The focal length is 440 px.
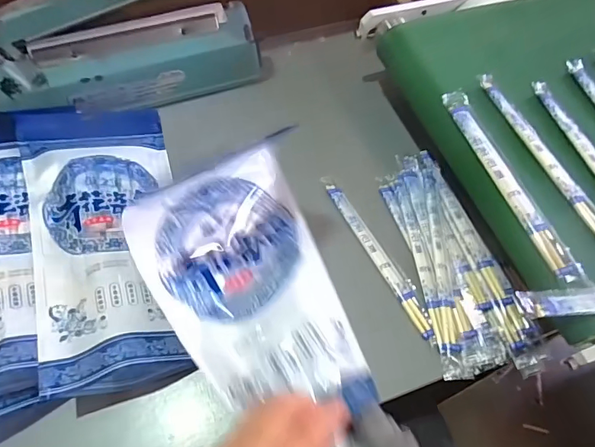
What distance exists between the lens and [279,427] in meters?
0.251

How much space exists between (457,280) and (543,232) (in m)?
0.090

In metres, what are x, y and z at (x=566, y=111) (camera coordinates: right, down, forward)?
(0.262, -0.108, 0.429)

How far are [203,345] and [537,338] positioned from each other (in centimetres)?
30.7

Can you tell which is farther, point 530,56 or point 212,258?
point 530,56

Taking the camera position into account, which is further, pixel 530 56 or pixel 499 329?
pixel 530 56

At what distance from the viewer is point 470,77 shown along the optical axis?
457 millimetres

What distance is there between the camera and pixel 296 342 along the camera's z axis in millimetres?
326

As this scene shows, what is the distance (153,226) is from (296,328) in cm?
13.9

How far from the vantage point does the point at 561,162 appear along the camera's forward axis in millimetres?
405

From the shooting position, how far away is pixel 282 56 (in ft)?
2.017

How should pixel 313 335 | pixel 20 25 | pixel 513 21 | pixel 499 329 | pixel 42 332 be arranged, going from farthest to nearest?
pixel 513 21, pixel 20 25, pixel 499 329, pixel 42 332, pixel 313 335

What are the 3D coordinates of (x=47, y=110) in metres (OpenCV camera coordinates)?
(-0.286, -0.128, 0.516)

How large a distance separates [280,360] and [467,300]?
0.668 ft

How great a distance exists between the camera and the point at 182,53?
52.1 cm

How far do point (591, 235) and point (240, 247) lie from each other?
0.977 feet

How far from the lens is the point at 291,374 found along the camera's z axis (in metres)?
0.314

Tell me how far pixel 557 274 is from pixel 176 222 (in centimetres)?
31.5

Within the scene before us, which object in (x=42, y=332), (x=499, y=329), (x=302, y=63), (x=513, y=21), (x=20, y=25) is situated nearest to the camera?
(x=42, y=332)

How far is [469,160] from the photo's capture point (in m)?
0.422

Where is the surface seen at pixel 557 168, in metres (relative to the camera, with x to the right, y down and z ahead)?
(0.236, -0.050, 0.397)

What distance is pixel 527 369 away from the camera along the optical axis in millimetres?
389

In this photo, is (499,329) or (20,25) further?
(20,25)
